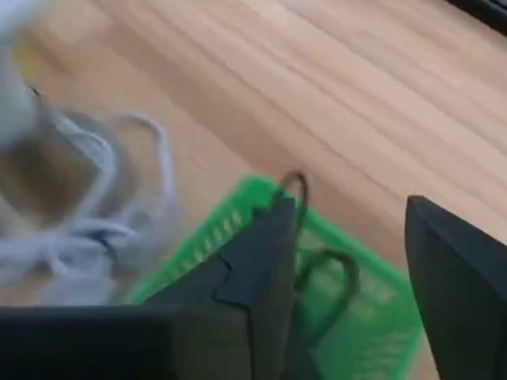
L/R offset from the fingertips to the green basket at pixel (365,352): Right: 1.3 cm.
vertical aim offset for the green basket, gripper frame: Down: 10.4 cm.
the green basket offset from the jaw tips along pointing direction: 5.6 cm.
